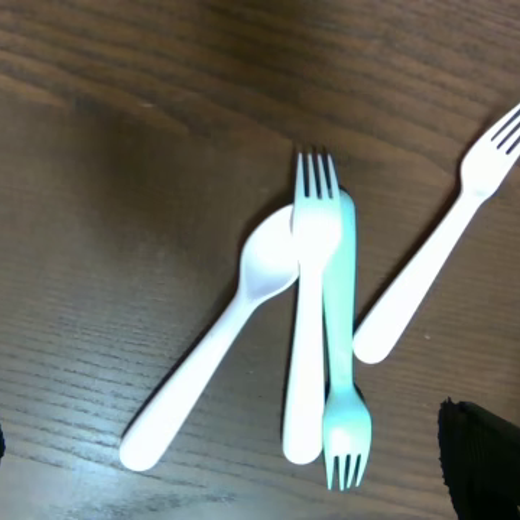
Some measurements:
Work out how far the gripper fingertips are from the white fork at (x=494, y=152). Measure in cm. Distance is 24.0 cm.
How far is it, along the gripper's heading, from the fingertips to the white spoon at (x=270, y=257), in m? Looks like 0.144 m.
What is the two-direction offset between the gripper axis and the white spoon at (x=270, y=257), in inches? Go 1.1 in right and 1.2 in down.
